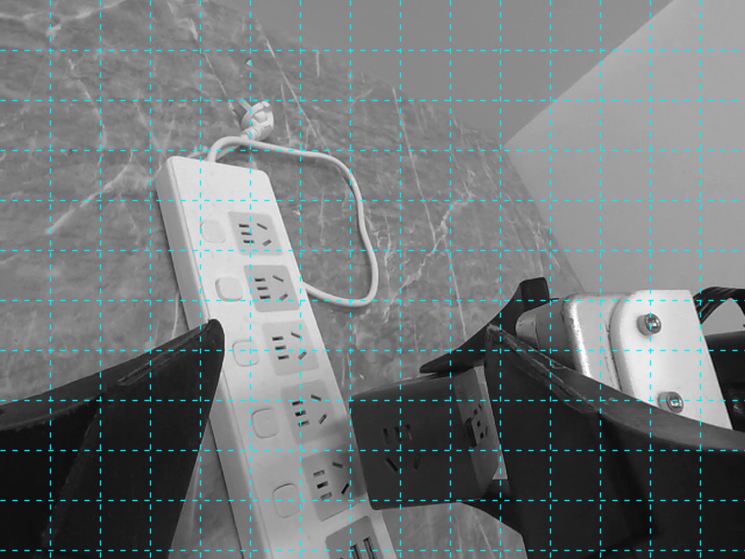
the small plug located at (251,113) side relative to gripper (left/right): left
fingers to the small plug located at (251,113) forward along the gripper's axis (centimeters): 29.0
